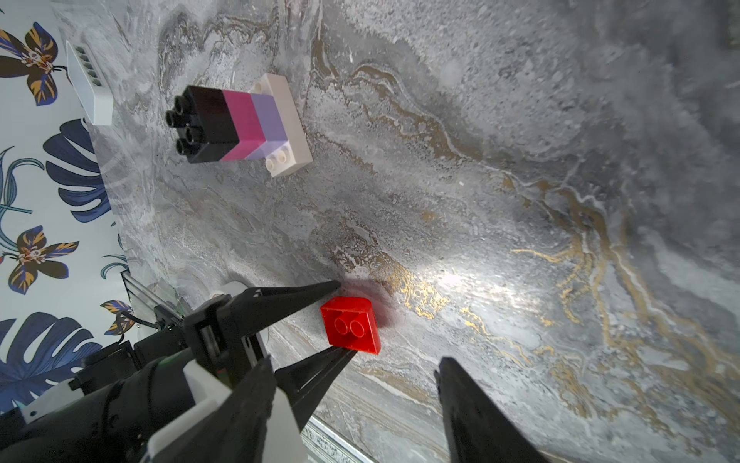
[INFO] the red lego brick at column 348, row 314 left/right from fingers: 1.0cm to the left
[INFO] the red lego brick at column 348, row 314 approach-axis distance ahead of gripper: 8.6cm
